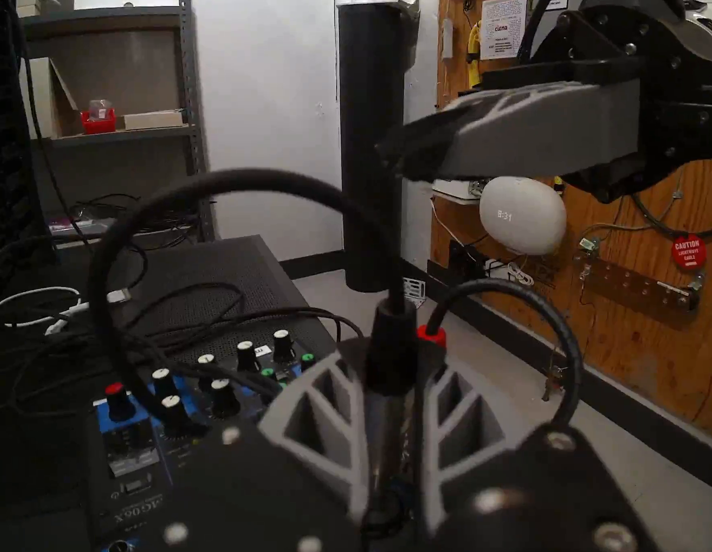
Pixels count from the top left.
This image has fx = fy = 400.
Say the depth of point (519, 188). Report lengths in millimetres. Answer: It's about 1002 millimetres away.
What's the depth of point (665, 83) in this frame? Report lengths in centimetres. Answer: Roughly 11.8 centimetres from the viewpoint.
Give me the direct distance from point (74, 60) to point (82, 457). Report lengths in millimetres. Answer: That's roughly 1653 millimetres.
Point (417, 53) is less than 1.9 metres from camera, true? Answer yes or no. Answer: Yes
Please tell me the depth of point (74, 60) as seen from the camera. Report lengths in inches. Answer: 50.1 inches or so.
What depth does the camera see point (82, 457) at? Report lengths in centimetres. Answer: 18.9 centimetres, roughly.
